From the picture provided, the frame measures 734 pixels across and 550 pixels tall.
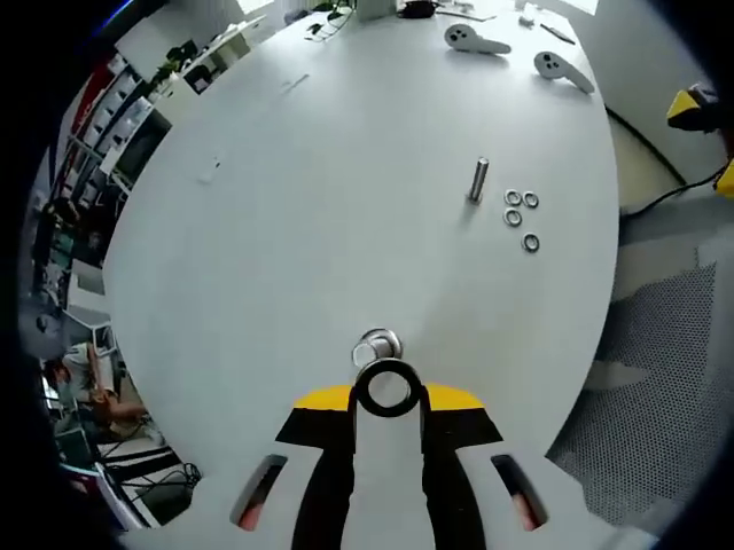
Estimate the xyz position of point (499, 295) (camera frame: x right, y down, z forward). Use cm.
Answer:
(9.9, 1.3, 19.5)

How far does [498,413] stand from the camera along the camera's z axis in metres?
0.171

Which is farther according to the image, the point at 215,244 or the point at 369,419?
the point at 215,244

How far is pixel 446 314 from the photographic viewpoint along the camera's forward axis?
199 mm

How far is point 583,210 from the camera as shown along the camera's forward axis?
0.196m

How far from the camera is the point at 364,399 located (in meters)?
0.120

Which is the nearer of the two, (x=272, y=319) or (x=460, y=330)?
(x=460, y=330)

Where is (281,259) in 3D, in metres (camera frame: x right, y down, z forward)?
(-0.109, -0.021, 0.237)

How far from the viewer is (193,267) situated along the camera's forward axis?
0.865 feet

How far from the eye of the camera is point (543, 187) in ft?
0.687

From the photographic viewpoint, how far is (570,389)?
0.531 feet

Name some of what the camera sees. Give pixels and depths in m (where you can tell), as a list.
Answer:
- short grey threaded metal stud [379, 345]
- large round white table [298, 229]: 0.242 m
- flat silver metal washer [387, 386]: 0.193 m

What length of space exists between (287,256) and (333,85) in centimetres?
31.3

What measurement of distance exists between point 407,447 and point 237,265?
263 millimetres

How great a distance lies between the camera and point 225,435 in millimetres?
203

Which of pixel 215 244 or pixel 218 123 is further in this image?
pixel 218 123

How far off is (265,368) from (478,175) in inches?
10.57

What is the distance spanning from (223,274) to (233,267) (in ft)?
0.064
